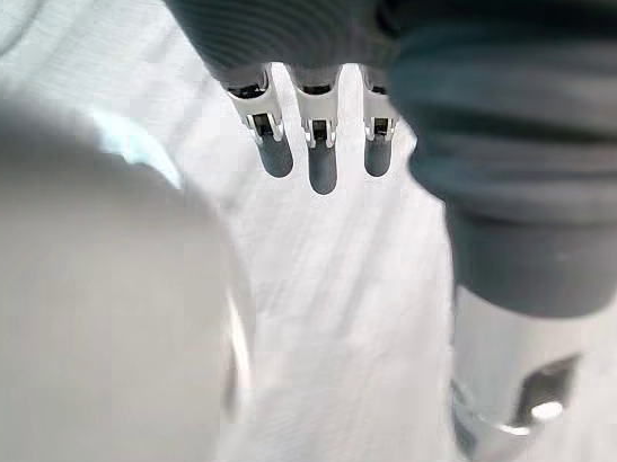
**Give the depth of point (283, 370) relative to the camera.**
Estimated at 57.3 cm.

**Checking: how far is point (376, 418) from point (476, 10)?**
Best guess: 72.2 cm.

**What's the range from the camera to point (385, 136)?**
The camera is 13.3 cm from point (385, 136).

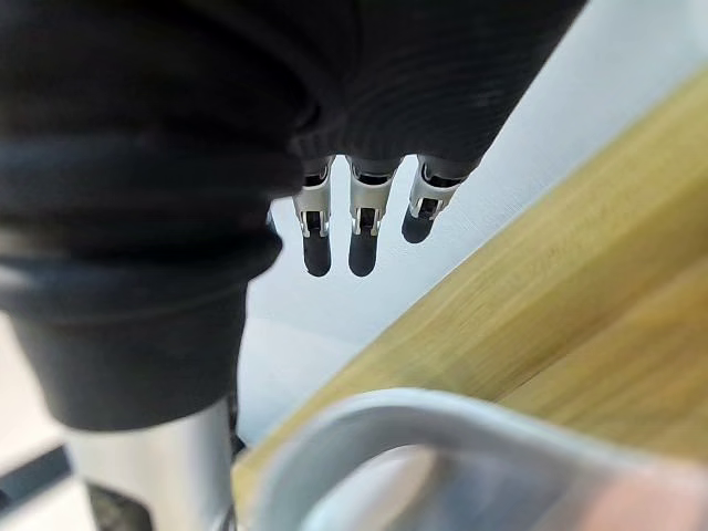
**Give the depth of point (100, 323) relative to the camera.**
Estimated at 4.4 cm.

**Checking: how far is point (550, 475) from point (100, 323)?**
Best guess: 16.1 cm.

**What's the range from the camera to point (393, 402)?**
The camera is 17.7 cm from point (393, 402).

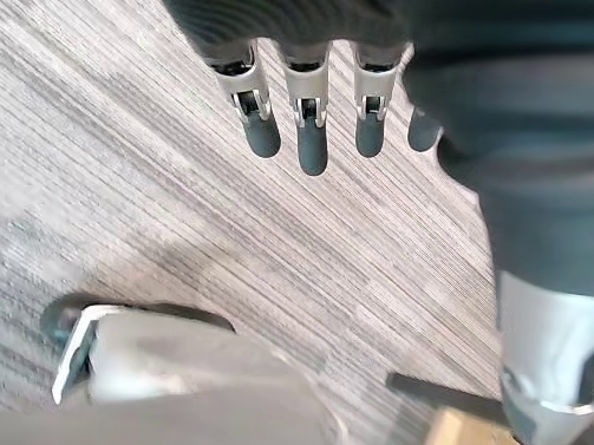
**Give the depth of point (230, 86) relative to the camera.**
Estimated at 13.8 cm.

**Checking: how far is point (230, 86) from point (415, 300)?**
Best guess: 50.2 cm.

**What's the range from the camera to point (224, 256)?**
The camera is 47.1 cm from point (224, 256).

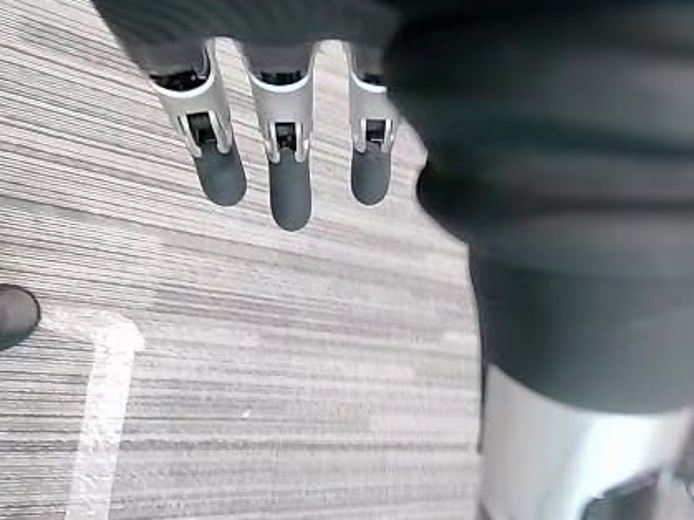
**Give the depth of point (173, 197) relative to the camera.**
Estimated at 55.4 cm.

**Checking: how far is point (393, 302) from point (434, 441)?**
Best guess: 20.6 cm.

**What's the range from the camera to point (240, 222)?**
The camera is 58.8 cm from point (240, 222).

